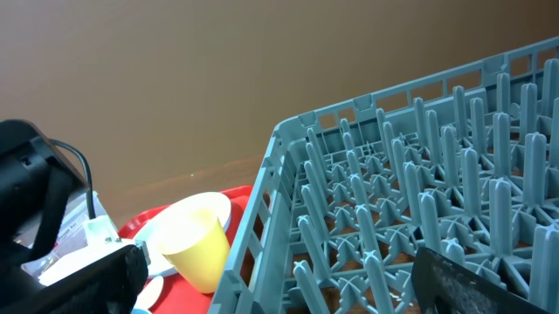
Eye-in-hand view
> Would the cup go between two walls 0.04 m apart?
No
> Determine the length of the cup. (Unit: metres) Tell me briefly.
Around 0.10 m, longest side.
